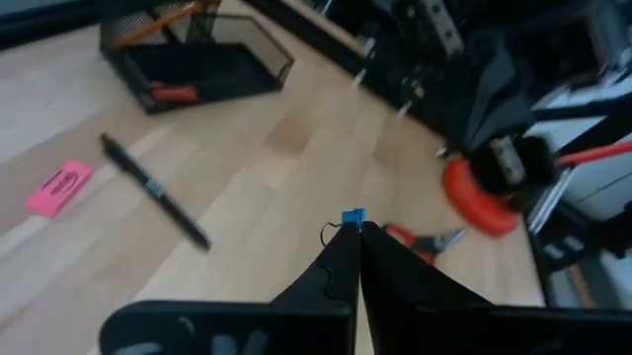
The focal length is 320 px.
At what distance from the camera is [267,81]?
1.504 feet

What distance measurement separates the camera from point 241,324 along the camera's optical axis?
1.39 inches

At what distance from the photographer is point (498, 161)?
0.877 ft

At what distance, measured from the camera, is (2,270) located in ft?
0.665

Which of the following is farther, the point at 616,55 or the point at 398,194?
the point at 398,194

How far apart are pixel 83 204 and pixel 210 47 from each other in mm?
244

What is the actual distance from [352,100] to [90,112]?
389 mm

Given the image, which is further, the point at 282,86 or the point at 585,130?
the point at 585,130

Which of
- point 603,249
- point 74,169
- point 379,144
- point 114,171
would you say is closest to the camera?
point 74,169

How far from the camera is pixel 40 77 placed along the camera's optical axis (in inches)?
11.77

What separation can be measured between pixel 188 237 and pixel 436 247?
0.302m

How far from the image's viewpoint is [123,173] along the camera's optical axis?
281mm

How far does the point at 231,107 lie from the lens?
0.402 meters

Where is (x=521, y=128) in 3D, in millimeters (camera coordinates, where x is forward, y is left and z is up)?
(237, -152, 39)

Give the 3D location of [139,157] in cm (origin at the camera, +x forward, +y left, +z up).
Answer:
(29.9, 16.8, 2.2)

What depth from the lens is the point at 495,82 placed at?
8.65 inches

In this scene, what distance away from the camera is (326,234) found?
351 millimetres

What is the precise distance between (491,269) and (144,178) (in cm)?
45.8

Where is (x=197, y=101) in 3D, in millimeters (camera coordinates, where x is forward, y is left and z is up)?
(370, 140, 92)

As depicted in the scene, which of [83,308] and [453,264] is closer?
[83,308]

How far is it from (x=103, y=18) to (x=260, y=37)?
20.4cm

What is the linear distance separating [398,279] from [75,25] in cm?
45.2

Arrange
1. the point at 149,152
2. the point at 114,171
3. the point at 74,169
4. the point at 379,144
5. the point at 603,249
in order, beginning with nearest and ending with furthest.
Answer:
the point at 74,169, the point at 114,171, the point at 149,152, the point at 379,144, the point at 603,249
